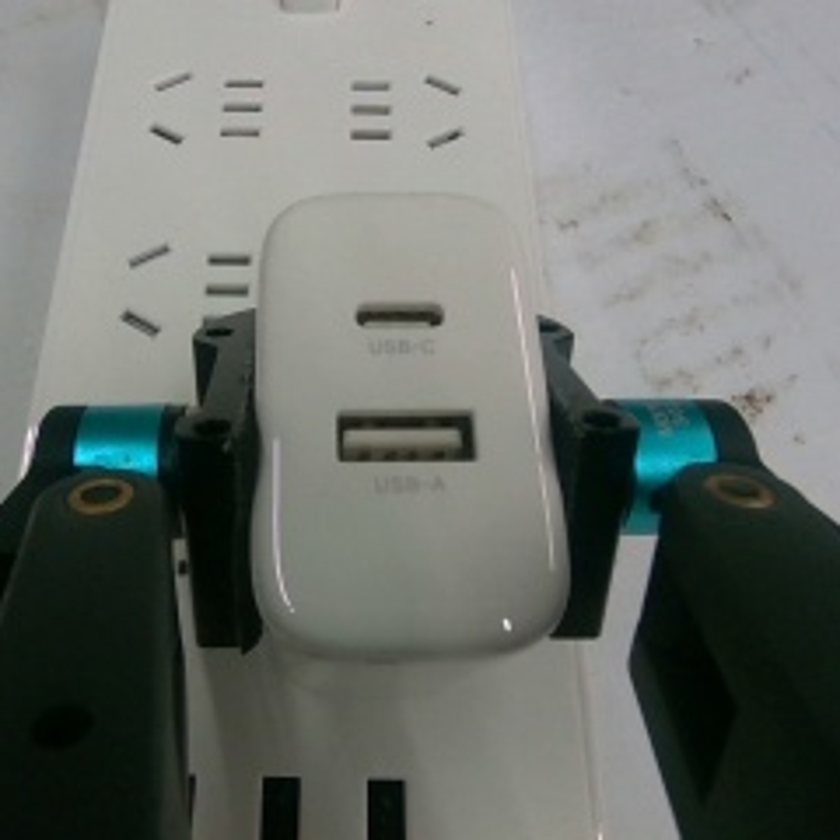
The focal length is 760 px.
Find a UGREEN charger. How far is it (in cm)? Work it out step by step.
Position in the image: (411, 530)
Endpoints: (260, 428), (547, 428)
Size in the image = 547 - 260 = 287 px
Real size ≈ 3.4 cm
Depth = focal length × real size / size in the image = 760 × 3.4 / 287 = 9.0 cm
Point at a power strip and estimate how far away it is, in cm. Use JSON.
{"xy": [267, 110], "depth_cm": 14.9}
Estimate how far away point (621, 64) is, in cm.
19.5
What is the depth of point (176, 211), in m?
0.139
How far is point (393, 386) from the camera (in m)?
0.091
